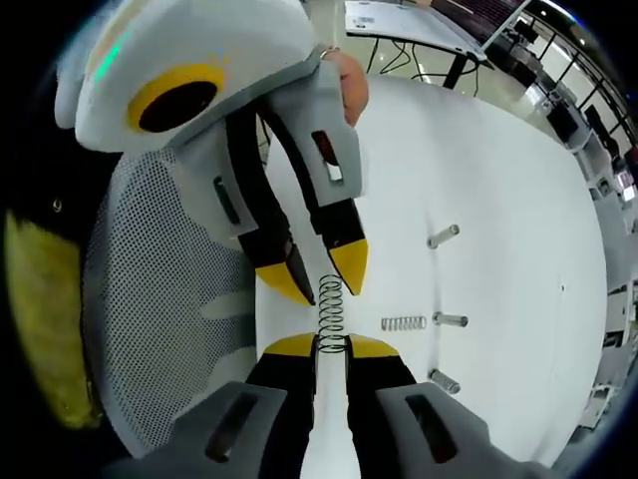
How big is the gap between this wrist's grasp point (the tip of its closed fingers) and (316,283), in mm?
113

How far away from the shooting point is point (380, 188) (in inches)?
10.52

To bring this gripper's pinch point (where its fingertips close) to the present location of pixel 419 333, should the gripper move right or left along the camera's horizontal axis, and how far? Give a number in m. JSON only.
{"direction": "right", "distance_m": 0.106}

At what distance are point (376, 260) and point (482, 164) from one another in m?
0.279

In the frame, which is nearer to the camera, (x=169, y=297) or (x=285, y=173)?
(x=169, y=297)

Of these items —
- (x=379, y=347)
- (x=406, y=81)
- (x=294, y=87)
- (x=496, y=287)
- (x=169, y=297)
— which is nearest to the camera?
(x=294, y=87)

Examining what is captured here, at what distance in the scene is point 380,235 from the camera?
25.1cm

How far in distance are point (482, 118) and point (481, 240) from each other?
1.063 ft

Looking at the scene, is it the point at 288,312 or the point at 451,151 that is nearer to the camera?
the point at 288,312

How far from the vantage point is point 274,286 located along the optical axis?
125 millimetres

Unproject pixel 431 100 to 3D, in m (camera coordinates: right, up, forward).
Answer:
(0.216, 0.297, 0.325)

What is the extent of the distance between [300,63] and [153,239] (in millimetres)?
189

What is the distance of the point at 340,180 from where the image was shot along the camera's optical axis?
0.093 meters

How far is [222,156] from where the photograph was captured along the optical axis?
0.081 meters

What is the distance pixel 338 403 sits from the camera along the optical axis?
0.649 feet

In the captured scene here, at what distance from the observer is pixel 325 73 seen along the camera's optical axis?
63mm

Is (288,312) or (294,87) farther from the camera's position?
(288,312)

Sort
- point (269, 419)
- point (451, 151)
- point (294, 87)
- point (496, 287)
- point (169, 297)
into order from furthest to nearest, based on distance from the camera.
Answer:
point (451, 151)
point (496, 287)
point (169, 297)
point (294, 87)
point (269, 419)

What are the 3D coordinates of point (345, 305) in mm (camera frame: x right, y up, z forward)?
(20, -69, 228)

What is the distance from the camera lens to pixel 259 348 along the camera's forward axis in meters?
0.217

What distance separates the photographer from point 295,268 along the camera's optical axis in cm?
12.4

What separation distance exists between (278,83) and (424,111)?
1.236ft

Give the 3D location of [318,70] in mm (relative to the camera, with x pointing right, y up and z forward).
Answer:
(-3, 68, 62)

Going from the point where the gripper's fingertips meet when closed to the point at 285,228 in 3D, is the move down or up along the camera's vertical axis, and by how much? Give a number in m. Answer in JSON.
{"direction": "up", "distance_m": 0.070}

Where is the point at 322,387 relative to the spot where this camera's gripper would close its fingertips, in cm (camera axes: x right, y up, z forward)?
(-1.0, -10.5, 7.8)

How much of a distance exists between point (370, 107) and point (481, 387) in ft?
1.613

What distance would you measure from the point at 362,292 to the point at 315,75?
0.700ft
